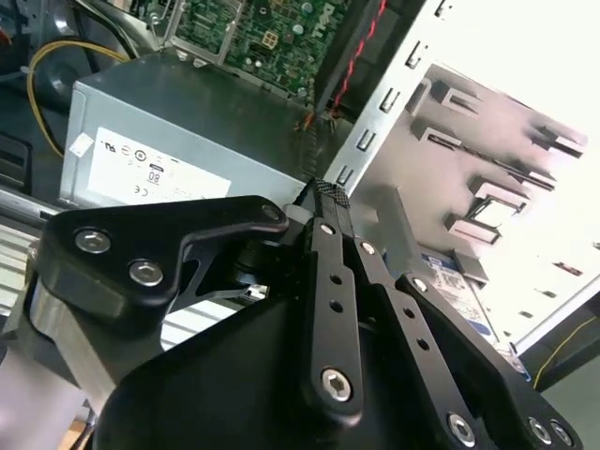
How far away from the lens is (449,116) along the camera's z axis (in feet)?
1.113

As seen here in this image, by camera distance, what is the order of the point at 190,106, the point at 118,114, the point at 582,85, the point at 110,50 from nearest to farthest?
the point at 118,114 → the point at 190,106 → the point at 110,50 → the point at 582,85

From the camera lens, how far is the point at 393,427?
70mm

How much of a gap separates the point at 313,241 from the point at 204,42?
0.851 ft

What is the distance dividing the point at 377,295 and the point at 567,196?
388 mm

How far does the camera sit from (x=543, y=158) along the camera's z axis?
357 mm

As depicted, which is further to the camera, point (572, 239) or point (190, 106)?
point (572, 239)

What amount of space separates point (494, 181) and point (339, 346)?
0.358m

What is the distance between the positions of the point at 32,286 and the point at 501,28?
1.202ft

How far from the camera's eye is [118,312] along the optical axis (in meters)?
0.068

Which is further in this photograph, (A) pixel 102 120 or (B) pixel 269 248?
(A) pixel 102 120

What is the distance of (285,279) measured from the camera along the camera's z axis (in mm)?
115

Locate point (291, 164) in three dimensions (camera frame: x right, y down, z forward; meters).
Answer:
(-0.005, -0.035, 0.225)

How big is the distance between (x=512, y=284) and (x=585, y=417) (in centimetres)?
173.9

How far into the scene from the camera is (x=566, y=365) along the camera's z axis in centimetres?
175.2

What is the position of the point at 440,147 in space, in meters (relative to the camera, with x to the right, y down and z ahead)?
(0.136, -0.072, 0.356)

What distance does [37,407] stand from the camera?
34.7cm

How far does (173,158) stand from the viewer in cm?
21.0

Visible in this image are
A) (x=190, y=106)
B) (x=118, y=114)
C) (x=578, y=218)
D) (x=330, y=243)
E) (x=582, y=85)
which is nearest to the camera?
(x=330, y=243)

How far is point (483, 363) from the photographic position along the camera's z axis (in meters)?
0.096

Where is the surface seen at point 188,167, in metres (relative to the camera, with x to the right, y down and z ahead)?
(-0.063, -0.031, 0.213)

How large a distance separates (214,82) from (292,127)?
0.230ft

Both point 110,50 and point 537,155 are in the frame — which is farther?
point 537,155
